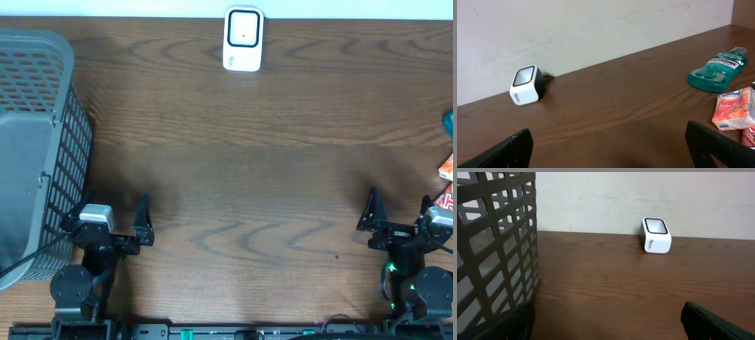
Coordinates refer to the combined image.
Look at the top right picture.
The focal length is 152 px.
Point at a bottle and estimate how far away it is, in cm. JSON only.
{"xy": [718, 70], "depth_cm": 32.3}
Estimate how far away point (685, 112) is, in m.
0.30
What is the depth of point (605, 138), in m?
0.30
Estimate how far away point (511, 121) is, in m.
0.43
